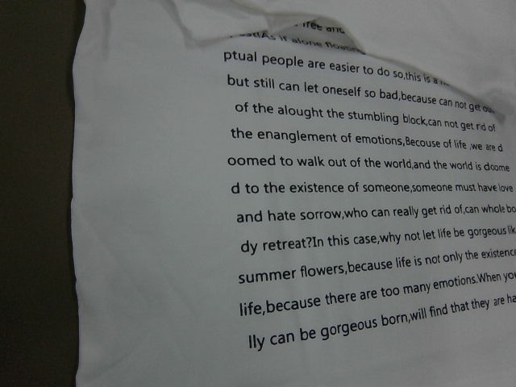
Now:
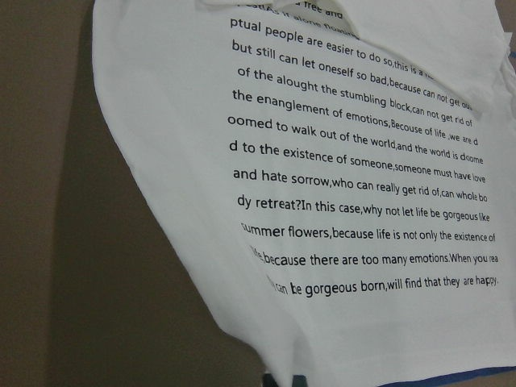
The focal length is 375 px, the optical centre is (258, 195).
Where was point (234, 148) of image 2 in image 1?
[236, 191]
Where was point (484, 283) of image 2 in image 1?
[515, 301]
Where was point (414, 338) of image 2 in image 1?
[443, 370]
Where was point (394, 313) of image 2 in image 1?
[419, 346]
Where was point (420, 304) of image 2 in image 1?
[447, 333]
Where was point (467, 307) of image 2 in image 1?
[499, 330]
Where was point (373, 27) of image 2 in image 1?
[379, 37]
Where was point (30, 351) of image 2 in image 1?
out of view
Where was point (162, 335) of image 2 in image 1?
out of view
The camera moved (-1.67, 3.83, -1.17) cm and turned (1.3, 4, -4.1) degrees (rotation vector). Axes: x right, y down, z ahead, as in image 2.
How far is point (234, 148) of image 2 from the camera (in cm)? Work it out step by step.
Match in image 1: (236, 191)
Lens distortion: small
With the camera's turn undone = (236, 191) rotated by (-1.3, -4, 4.1) degrees = (210, 197)
Parallax in y = 197 - 148 = 49 px
Pixels from centre = 197 - 195 = 2 px
Depth = (focal length * move down - pixels from centre * move ahead) / parallax = (375 * 3.83 - 2 * (-1.17)) / 49 = (1436.25 - (-2.34)) / 49 = 1438.59 / 49 = 29.4 cm
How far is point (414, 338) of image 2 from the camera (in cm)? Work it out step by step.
Match in image 1: (443, 370)
Lens distortion: small
With the camera's turn undone = (443, 370) rotated by (-1.3, -4, 4.1) degrees = (400, 387)
Parallax in y = 387 - 338 = 49 px
Pixels from centre = 387 - 195 = 192 px
Depth = (focal length * move down - pixels from centre * move ahead) / parallax = (375 * 3.83 - 192 * (-1.17)) / 49 = (1436.25 - (-224.64)) / 49 = 1660.89 / 49 = 33.9 cm
